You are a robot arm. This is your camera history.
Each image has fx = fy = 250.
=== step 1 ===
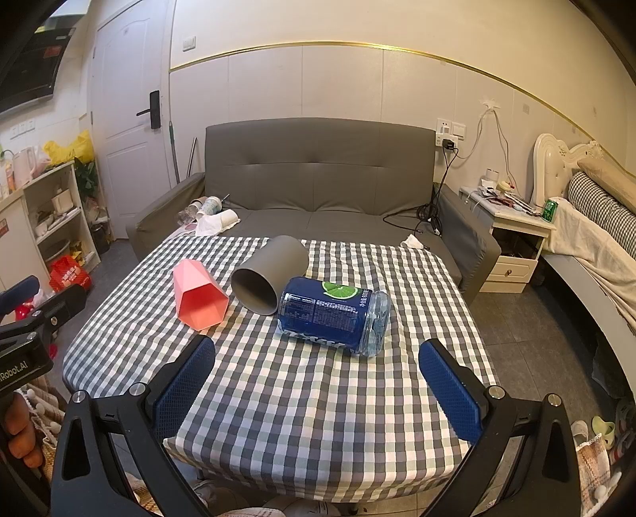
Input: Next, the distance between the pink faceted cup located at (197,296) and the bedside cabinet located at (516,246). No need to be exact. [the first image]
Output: around 153 cm
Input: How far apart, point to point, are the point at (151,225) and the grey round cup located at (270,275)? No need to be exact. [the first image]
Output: around 85 cm
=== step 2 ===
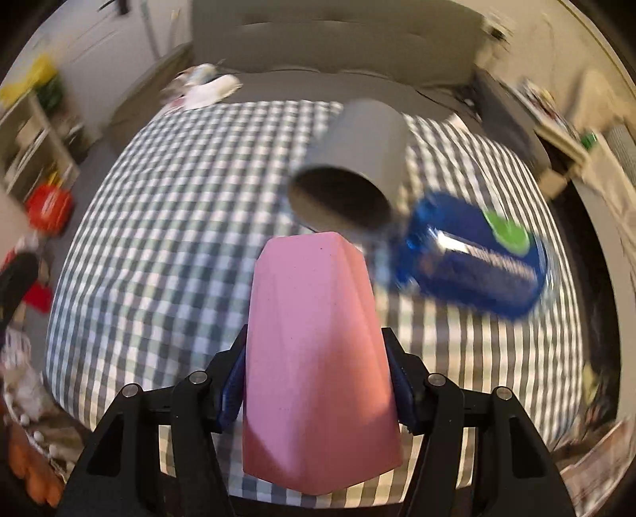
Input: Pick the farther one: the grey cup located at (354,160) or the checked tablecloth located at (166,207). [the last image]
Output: the checked tablecloth
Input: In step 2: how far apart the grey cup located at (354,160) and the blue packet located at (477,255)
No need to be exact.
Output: around 8 cm
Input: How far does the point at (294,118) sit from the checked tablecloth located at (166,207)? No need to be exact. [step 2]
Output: around 17 cm
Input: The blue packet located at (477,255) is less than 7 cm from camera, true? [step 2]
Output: no
